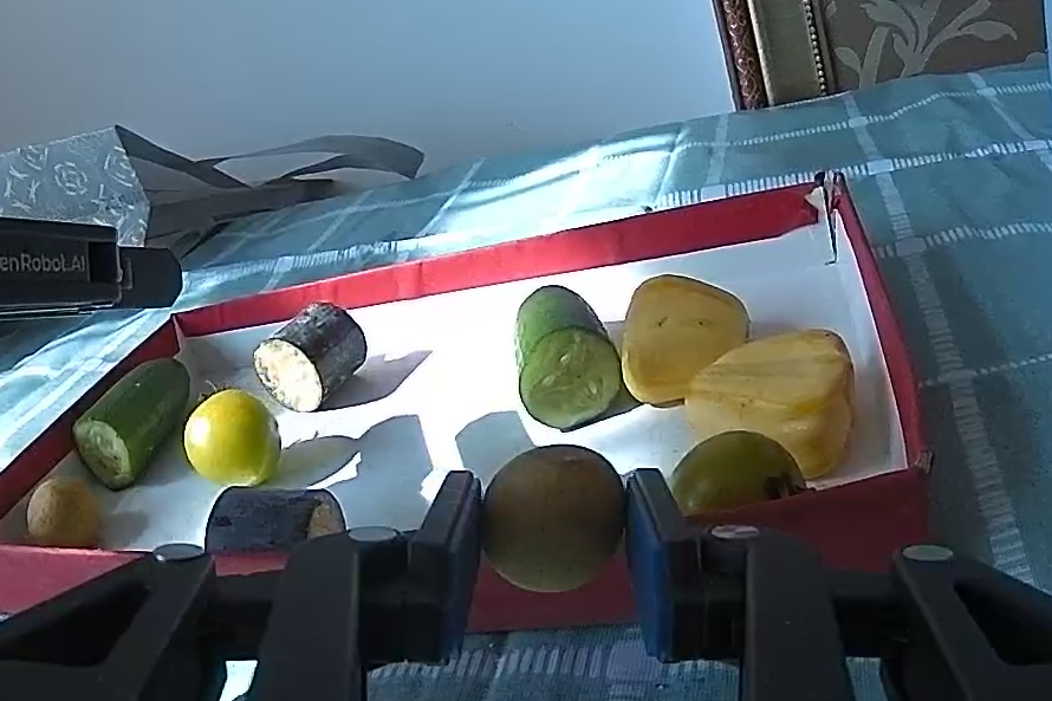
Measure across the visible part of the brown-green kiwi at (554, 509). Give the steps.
Actual size ≈ 2.3 cm
Edge pixels: (554, 445), (554, 592)
Size in pixels = 592 - 445 = 147 px
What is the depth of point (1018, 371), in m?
0.25
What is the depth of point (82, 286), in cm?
16.6
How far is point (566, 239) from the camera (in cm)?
36.9
